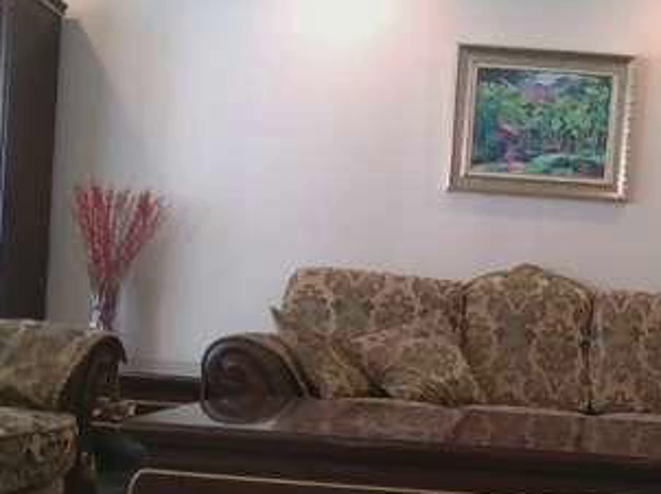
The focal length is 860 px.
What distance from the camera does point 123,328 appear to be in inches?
155.56

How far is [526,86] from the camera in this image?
3.80 m

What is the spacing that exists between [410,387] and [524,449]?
1.50 meters

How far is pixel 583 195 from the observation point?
370.9 cm

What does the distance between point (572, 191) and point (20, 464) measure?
2536mm

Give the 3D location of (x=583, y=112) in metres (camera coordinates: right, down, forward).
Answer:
(1.111, -0.594, 3.742)

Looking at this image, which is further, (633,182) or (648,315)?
(633,182)

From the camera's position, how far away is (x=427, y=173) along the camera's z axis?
3848 mm

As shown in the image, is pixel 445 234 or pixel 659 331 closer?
pixel 659 331

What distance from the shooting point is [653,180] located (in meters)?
3.67

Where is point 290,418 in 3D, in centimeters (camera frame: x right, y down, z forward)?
(-9.1, 39.6, 197.8)

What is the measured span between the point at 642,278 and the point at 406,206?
1.09 metres

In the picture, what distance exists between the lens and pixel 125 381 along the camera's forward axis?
122.50 inches

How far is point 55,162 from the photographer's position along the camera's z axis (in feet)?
13.56

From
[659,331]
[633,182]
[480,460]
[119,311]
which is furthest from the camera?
[119,311]

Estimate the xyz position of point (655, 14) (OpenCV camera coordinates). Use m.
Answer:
(1.433, -1.033, 3.752)

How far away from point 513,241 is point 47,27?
2225 mm

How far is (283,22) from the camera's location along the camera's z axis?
13.197ft

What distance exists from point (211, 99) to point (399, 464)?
2.66 meters

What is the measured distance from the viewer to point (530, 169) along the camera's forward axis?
12.350 ft

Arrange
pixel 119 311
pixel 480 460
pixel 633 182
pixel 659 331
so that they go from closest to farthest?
pixel 480 460
pixel 659 331
pixel 633 182
pixel 119 311

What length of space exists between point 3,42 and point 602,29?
2.49 meters

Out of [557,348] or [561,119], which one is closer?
[557,348]
